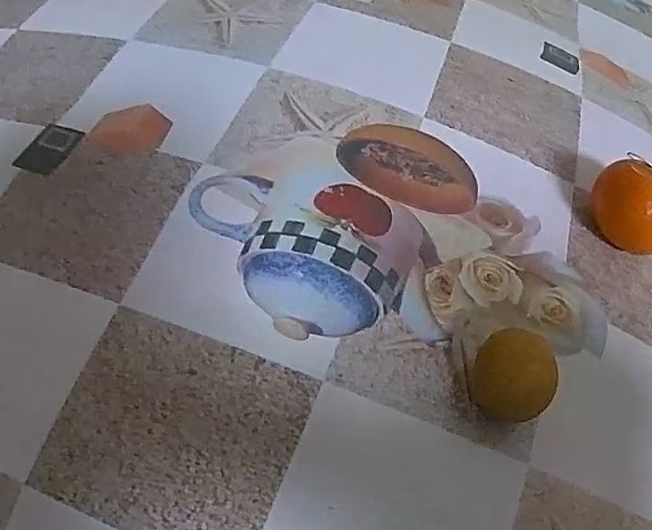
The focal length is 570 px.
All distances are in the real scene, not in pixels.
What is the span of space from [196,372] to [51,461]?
0.159 ft

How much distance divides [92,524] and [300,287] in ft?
0.302

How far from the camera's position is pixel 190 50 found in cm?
23.5

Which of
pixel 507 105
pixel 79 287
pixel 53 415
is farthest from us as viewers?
pixel 507 105

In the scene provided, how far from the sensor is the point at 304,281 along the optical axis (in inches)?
6.92

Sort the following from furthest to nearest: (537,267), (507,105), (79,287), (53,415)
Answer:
1. (507,105)
2. (537,267)
3. (79,287)
4. (53,415)

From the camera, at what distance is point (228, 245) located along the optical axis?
180mm

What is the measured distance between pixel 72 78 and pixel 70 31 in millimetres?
42

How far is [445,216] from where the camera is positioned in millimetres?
198

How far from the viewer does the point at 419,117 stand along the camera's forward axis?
0.224 metres

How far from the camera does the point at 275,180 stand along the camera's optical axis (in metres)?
0.197

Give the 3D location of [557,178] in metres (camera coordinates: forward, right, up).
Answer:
(0.218, 0.094, 0.040)

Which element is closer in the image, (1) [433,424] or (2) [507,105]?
(1) [433,424]

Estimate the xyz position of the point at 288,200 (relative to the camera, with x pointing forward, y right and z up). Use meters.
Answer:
(0.192, -0.012, 0.022)

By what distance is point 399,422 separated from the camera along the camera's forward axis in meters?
0.155

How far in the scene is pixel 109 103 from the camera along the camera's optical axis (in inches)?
8.40

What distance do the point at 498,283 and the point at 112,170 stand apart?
138 millimetres

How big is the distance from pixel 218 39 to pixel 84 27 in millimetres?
68

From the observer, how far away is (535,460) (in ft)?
0.504

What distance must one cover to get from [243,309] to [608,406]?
0.121 metres

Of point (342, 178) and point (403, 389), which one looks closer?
point (403, 389)

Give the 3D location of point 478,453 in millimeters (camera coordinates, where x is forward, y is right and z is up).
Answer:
(152, 45, -52)

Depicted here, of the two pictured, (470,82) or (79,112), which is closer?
(79,112)
